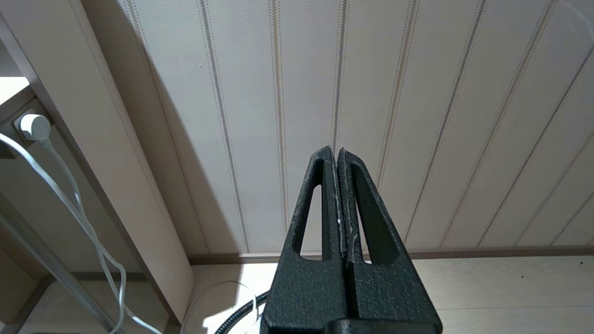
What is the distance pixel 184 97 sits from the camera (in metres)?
0.64

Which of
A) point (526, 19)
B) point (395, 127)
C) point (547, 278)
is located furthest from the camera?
point (547, 278)

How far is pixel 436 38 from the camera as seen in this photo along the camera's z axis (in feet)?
1.78

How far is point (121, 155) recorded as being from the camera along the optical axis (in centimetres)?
62.2

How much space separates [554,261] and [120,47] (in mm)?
1223

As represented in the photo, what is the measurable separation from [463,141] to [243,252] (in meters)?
0.67

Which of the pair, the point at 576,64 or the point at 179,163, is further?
the point at 179,163

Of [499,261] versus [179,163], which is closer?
[179,163]

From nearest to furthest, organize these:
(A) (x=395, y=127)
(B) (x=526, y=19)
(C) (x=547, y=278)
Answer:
(B) (x=526, y=19) → (A) (x=395, y=127) → (C) (x=547, y=278)

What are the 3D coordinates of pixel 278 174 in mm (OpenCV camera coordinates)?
(-44, 18, 772)

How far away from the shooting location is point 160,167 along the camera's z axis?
2.516 feet

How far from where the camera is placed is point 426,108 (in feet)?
2.08

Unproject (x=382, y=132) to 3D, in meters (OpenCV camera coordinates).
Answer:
(0.179, -0.073, 0.679)

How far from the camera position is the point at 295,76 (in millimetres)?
602

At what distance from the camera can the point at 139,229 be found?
0.67 metres

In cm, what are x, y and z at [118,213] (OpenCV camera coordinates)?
(-32.6, 8.5, 59.9)

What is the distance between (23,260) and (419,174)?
1.08m

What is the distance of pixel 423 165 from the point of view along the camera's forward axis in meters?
0.74

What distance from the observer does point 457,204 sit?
2.685ft

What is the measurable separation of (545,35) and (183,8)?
597 mm

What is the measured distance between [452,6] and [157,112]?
0.57 meters

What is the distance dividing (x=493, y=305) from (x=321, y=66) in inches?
30.53

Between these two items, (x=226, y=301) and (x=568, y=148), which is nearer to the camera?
(x=568, y=148)
